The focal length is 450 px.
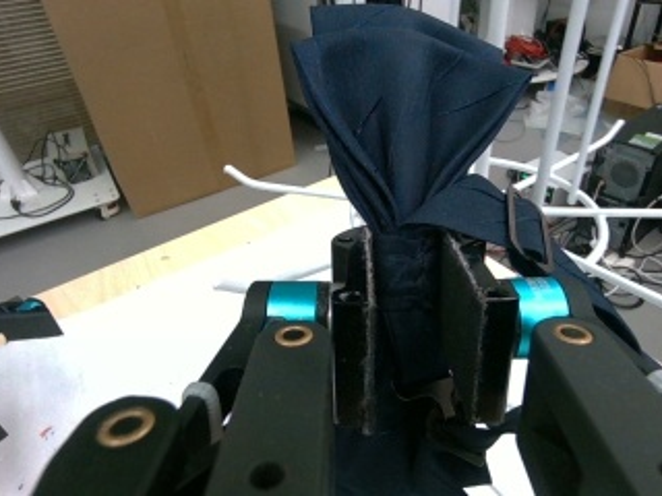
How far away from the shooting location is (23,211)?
73.98 inches

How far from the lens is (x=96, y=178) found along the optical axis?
6.713 ft

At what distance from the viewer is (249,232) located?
572 millimetres

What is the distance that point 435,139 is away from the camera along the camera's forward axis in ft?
0.334

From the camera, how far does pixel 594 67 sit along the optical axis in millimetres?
2542

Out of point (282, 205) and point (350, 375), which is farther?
point (282, 205)

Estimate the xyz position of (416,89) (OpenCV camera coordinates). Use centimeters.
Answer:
(1.8, -3.4, 9.5)

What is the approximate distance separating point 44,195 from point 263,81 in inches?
41.14

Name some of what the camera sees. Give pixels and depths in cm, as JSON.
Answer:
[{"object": "bunched dark-blue cloth", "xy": [406, 114], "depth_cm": 9.6}]

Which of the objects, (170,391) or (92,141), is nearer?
(170,391)

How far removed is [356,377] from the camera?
82 millimetres

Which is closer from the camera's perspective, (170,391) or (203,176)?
(170,391)

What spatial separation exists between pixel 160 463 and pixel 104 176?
88.84 inches

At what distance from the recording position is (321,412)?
2.11 inches

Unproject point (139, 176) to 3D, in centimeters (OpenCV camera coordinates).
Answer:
(-77.7, -29.1, 187.9)

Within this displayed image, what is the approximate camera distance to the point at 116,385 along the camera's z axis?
388 millimetres

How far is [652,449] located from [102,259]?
1.926 m

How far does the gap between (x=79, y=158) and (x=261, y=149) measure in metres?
0.769
